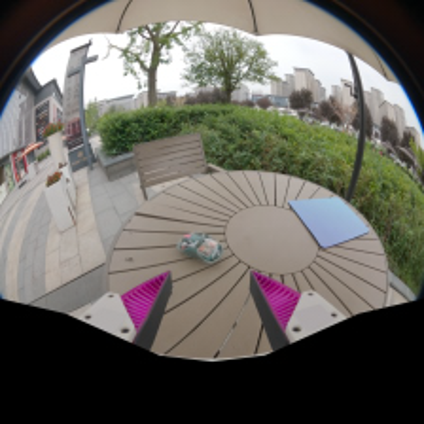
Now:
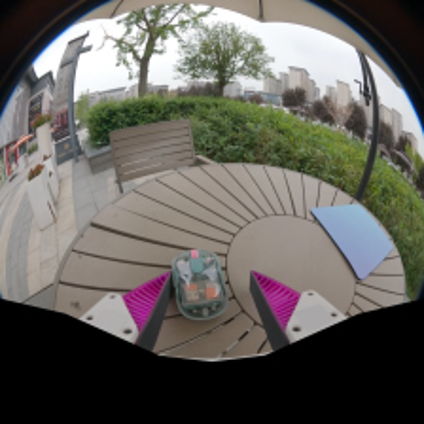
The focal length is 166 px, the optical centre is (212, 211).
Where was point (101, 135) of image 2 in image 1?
[116, 144]
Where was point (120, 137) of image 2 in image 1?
[142, 150]
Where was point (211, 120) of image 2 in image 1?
[220, 128]
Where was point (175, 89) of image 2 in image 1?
[183, 95]
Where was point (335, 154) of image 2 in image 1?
[335, 155]
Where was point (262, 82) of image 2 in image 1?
[268, 85]
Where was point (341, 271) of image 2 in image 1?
[306, 241]
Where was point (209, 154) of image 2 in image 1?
[219, 161]
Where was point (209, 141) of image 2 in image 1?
[219, 148]
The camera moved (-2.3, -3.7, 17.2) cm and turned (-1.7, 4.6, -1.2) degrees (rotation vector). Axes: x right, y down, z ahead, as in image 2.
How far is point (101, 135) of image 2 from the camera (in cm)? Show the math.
In image 1: (116, 144)
Lens distortion: too large to triangulate
Depth by eye ≈ 224.9 cm
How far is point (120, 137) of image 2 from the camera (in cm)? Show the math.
In image 1: (142, 150)
Lens distortion: too large to triangulate
Depth by eye ≈ 71.6 cm
